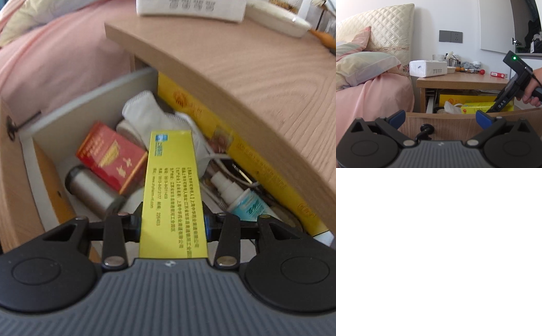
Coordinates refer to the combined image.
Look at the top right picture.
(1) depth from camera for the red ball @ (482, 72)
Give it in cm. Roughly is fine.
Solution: 57
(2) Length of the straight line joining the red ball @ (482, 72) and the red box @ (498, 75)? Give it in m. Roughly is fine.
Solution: 0.10
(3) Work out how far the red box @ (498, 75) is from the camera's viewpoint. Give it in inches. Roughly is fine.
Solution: 19
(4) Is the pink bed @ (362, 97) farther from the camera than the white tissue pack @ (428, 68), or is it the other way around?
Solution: white tissue pack
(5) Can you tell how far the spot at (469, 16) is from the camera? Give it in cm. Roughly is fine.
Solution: 70
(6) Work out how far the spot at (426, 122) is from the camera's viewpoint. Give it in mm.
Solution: 168
